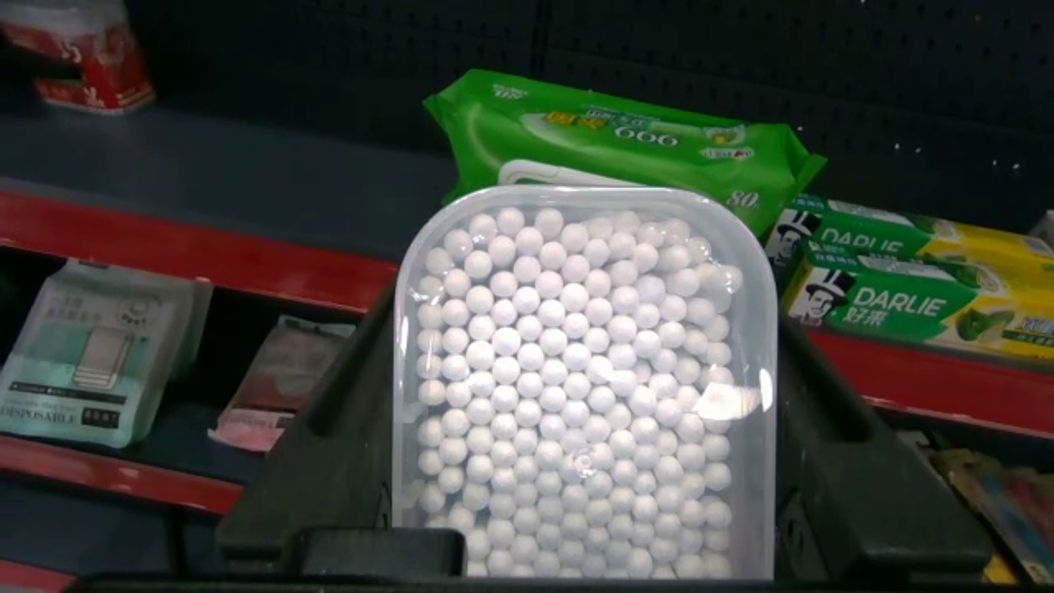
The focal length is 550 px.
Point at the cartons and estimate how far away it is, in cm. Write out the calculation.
Position in the image: (923, 289)
Edge pixels: (916, 342), (923, 257)
Size in pixels = √((923 - 916)² + (342 - 257)²) = 85 px
Actual size ≈ 5.5 cm
Distance = focal length · actual size / size in pixels = 550 · 5.5 / 85 = 35.6 cm
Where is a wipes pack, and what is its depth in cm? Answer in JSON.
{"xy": [626, 134], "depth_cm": 29.3}
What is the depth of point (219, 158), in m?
0.425
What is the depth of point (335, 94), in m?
0.537
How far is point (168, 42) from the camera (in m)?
0.602
